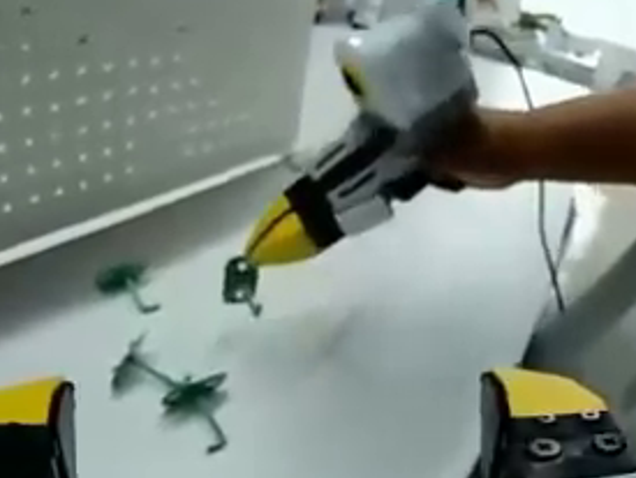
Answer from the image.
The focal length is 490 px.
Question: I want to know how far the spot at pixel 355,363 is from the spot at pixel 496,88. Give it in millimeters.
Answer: ~1185 millimeters

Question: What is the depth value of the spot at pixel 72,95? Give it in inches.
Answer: ~13.7 inches

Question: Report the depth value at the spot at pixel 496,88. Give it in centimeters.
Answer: ~129.9 centimeters

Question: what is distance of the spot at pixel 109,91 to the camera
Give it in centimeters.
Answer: ~37.7 centimeters

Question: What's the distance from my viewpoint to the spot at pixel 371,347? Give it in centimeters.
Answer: ~36.1 centimeters

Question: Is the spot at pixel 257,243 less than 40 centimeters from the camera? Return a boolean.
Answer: True

